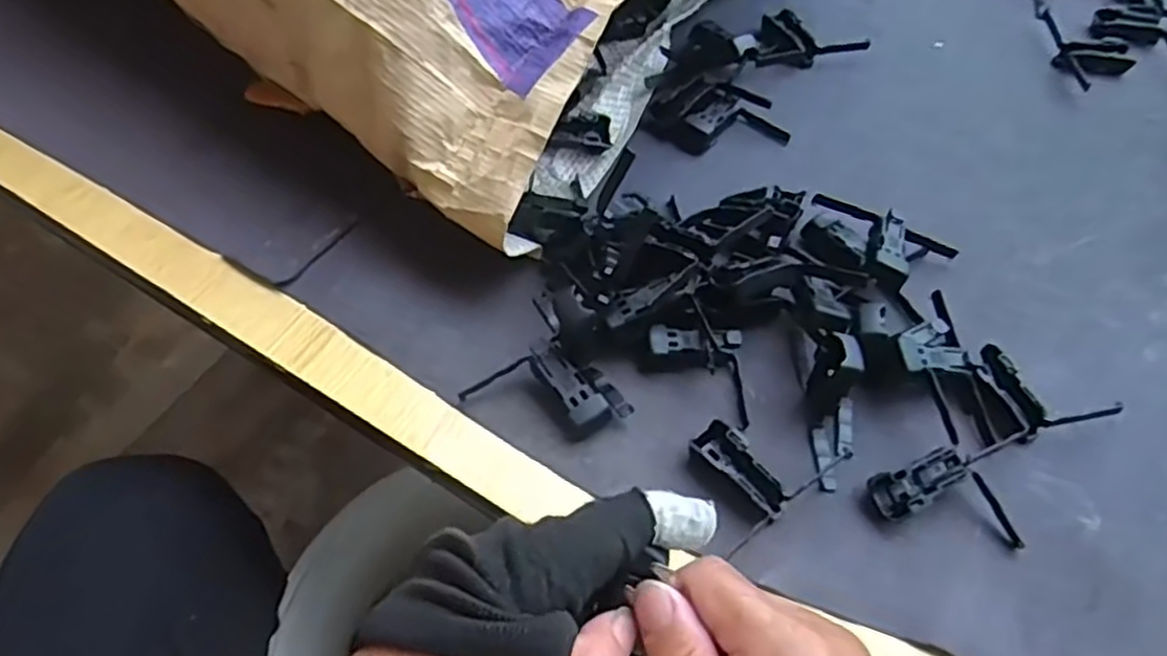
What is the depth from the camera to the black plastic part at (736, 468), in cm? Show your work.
Opposite edges: (703, 431), (786, 501)
Actual size parallel to the image plane ~ 4.8 cm
Size in the image = sqrt((786 - 703)**2 + (501 - 431)**2) = 109 px
Focal length ~ 760 px
Distance = focal length * actual size / size in the image = 760 * 4.8 / 109 = 33.5 cm
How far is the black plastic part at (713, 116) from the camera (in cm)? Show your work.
Opposite edges: (641, 123), (770, 107)
Actual size parallel to the image plane ~ 7.9 cm
Size in the image = sqrt((770 - 641)**2 + (123 - 107)**2) = 130 px
Distance = focal length * actual size / size in the image = 760 * 7.9 / 130 = 46.2 cm
